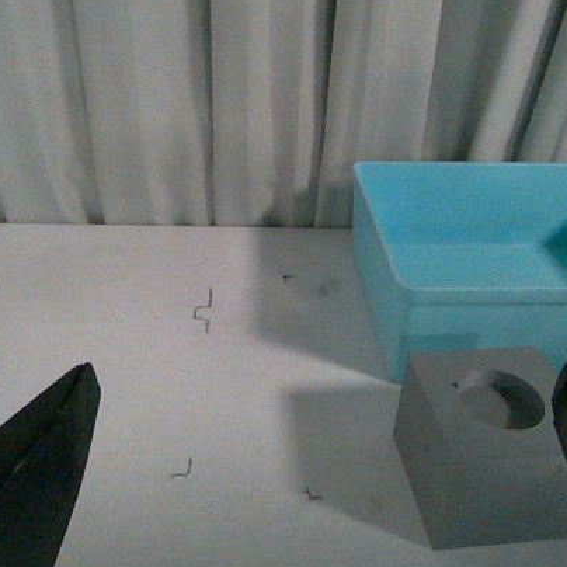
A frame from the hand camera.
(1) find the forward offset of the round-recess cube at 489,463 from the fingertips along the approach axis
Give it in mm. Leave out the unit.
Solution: 124
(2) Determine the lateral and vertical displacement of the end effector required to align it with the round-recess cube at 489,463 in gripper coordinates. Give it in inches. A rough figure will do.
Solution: right: 4 / down: 7
